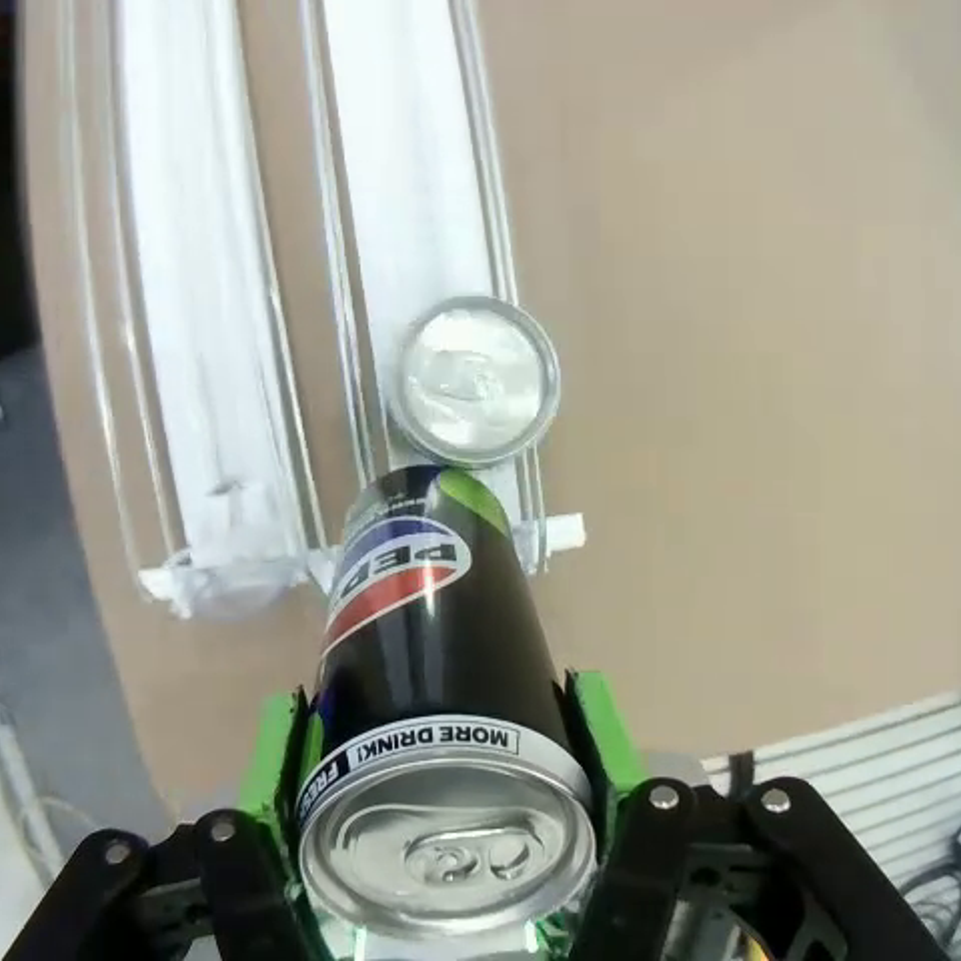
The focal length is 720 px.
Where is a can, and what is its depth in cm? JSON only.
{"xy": [473, 395], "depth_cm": 22.9}
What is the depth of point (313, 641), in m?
0.405
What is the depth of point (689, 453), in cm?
38.0
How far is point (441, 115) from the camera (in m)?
0.336
